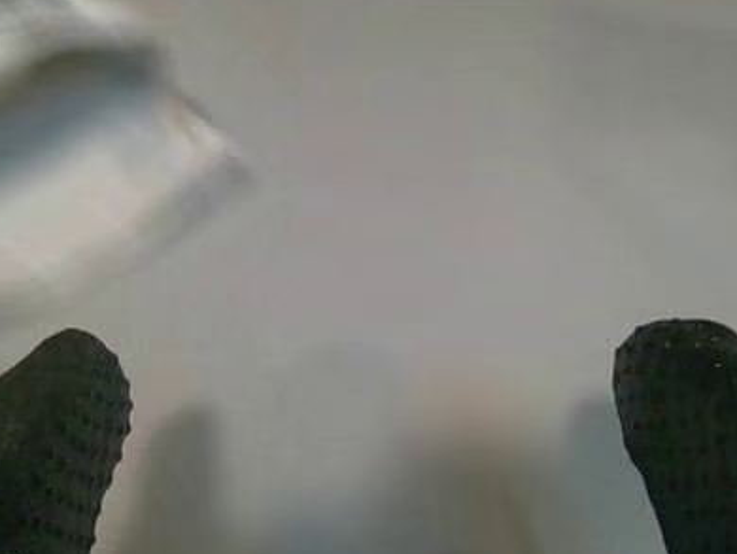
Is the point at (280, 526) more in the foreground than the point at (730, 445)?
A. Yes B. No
B

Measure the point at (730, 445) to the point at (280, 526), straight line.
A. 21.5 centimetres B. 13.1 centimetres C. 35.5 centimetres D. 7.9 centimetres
D

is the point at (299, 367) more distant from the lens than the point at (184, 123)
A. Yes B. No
B

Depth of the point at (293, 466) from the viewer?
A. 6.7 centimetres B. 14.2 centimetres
B

